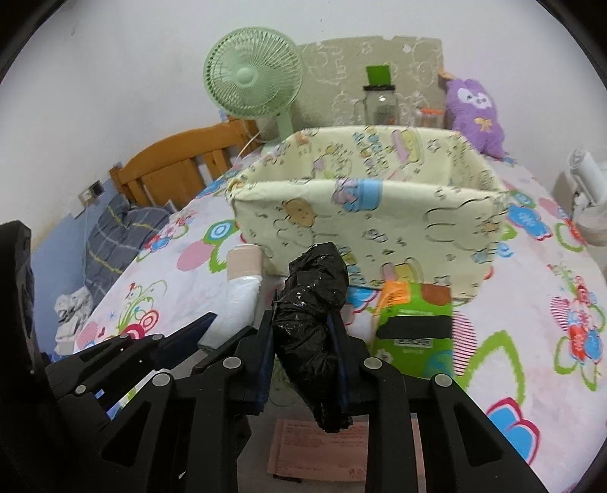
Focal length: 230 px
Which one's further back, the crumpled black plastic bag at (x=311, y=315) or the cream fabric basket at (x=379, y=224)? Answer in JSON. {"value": "cream fabric basket"}
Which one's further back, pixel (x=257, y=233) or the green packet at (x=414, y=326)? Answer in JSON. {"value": "pixel (x=257, y=233)"}
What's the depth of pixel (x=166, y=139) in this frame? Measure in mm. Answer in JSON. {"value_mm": 697}
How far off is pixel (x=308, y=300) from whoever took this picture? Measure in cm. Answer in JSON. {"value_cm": 11.3}
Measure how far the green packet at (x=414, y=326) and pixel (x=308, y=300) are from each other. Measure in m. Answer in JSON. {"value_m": 0.074}
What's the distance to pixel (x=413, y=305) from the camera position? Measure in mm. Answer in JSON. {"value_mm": 143}
